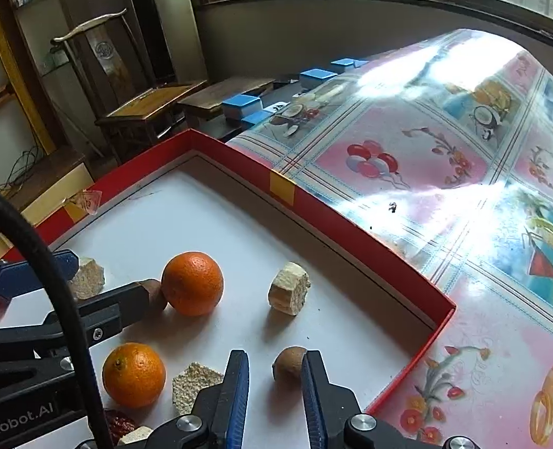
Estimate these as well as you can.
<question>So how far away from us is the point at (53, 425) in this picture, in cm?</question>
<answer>Somewhere near 6.2 cm.</answer>
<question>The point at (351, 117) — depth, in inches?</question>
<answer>That's 11.5 in.</answer>
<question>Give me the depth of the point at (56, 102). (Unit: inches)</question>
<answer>Estimated at 55.8 in.</answer>
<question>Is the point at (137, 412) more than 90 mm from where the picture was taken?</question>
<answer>yes</answer>
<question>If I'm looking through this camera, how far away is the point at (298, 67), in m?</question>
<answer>Approximately 1.486 m.</answer>
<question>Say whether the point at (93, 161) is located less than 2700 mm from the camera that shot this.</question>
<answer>yes</answer>
